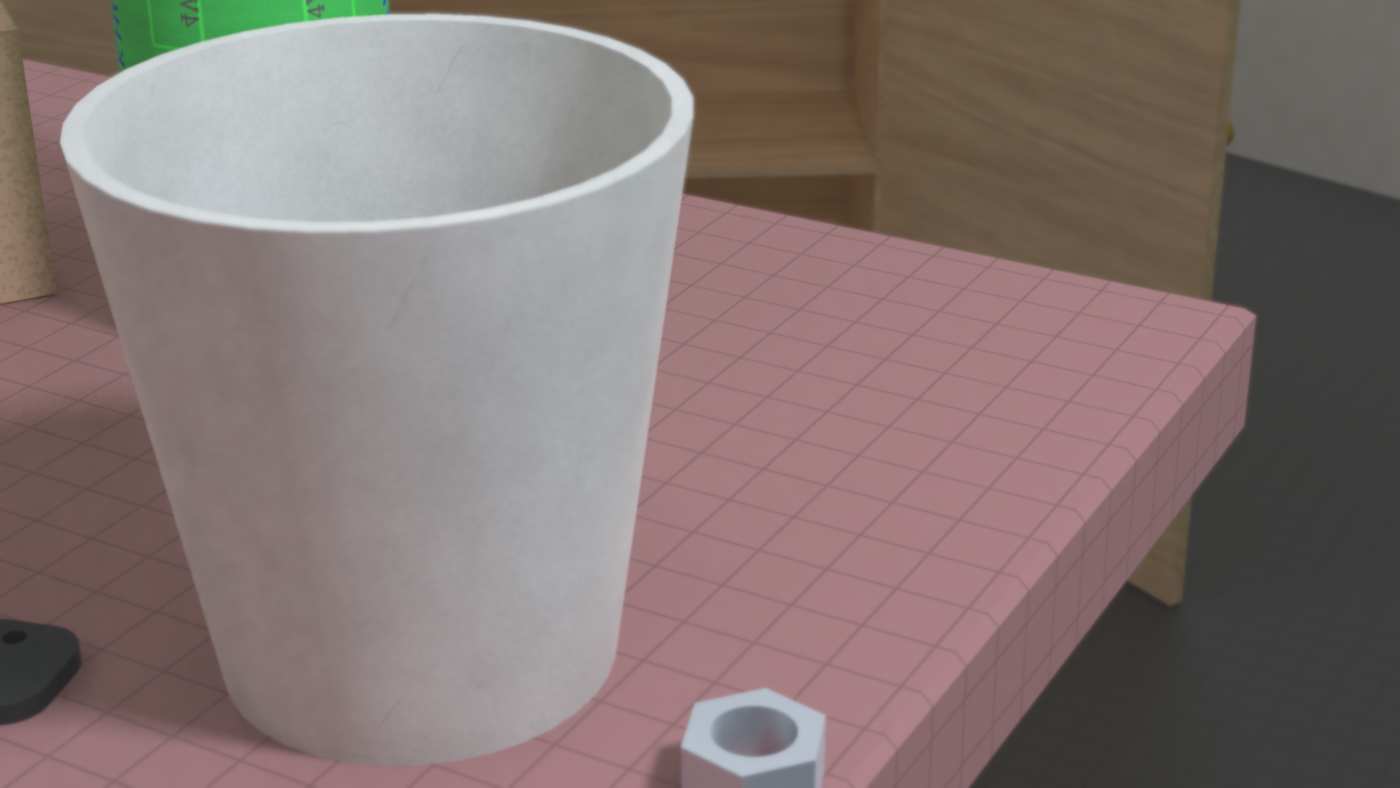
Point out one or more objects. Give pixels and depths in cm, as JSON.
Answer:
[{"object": "cup", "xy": [395, 366], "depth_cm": 30.6}]

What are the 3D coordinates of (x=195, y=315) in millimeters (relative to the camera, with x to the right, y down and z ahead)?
(-66, -10, 307)

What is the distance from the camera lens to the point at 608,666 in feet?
1.198

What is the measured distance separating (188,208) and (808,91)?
2.095m

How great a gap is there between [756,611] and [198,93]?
121mm

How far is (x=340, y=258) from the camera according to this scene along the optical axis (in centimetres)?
29.6

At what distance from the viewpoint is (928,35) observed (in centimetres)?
207.6

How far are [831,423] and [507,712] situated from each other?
0.118 meters

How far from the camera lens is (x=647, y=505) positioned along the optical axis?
1.363 feet

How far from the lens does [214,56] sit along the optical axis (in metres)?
0.360

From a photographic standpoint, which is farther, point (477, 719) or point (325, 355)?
point (477, 719)

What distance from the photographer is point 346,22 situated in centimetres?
36.9

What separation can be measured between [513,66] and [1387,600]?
70.56 inches

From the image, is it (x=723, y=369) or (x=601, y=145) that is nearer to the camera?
(x=601, y=145)

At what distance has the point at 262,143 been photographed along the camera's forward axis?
36.8 cm

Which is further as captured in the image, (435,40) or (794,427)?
(794,427)

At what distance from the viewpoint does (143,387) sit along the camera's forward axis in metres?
0.329

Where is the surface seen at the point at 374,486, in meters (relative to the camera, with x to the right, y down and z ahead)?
(-0.044, 0.013, 0.317)
